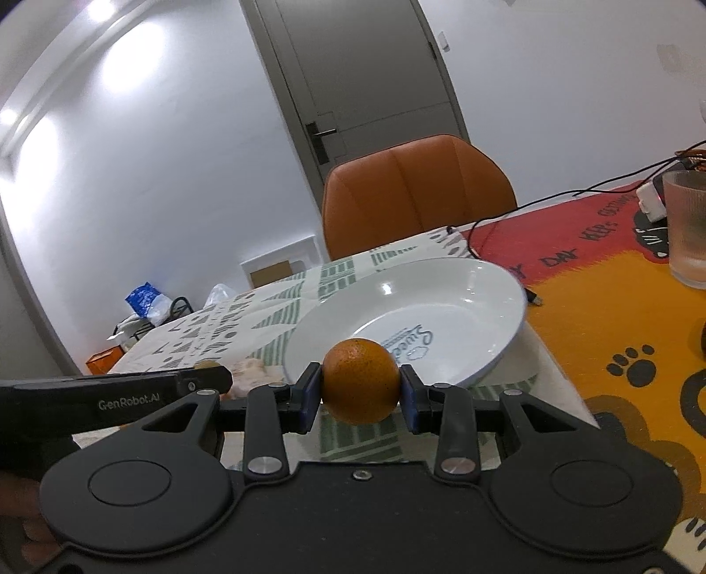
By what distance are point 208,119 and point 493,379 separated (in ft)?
6.22

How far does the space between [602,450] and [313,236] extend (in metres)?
1.79

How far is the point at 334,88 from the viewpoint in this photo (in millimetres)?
1483

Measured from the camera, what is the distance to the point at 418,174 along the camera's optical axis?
31.61 inches

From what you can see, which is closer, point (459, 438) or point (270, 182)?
point (459, 438)

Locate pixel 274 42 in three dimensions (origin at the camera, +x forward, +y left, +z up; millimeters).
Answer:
(1351, 474, 1339)

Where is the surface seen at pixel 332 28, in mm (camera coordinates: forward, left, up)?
(1337, 163, 1395)

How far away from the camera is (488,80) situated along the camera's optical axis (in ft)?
3.56

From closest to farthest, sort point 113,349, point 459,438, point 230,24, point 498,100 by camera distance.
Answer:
point 459,438, point 498,100, point 230,24, point 113,349

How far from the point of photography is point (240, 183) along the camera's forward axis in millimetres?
1666

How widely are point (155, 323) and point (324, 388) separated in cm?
203.9

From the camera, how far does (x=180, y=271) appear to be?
1849 millimetres

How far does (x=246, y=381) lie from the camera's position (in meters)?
0.30

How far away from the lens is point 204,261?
1.83 m

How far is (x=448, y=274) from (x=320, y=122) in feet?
5.04

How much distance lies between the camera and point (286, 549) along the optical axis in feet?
0.12

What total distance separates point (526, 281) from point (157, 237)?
207.7 cm

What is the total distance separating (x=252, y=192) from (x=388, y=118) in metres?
0.83

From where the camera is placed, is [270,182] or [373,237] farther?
[270,182]

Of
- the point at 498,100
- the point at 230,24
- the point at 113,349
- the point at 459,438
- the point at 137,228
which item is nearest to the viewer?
the point at 459,438

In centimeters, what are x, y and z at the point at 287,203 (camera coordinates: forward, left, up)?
(172.3, 41.3, 47.8)

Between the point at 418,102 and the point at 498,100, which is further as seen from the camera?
the point at 418,102

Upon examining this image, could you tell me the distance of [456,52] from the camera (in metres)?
1.22
